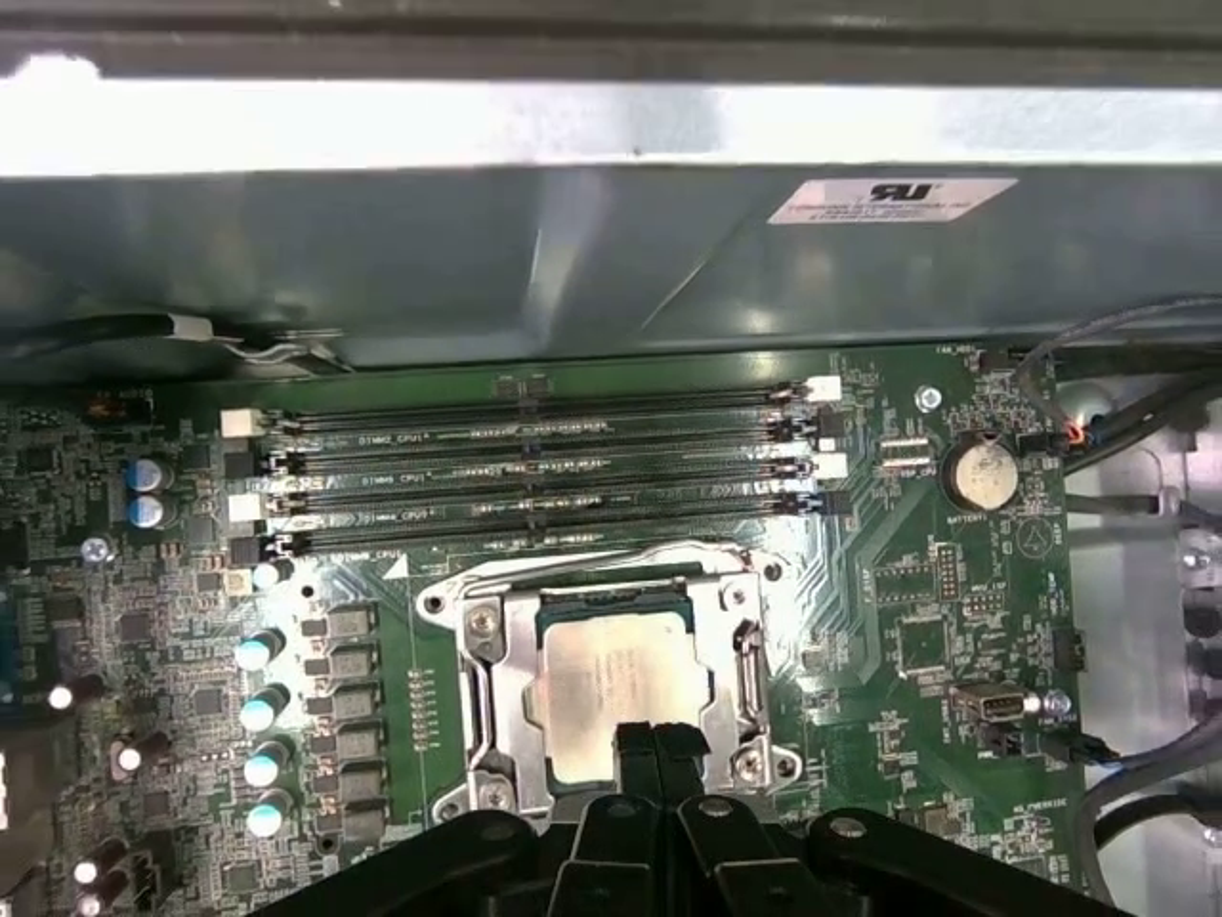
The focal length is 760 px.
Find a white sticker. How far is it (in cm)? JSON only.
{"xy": [837, 199], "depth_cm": 10.3}
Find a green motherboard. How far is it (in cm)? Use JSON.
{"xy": [180, 520], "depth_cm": 19.3}
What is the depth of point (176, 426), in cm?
19.3
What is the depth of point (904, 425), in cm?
22.3
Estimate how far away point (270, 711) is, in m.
0.187
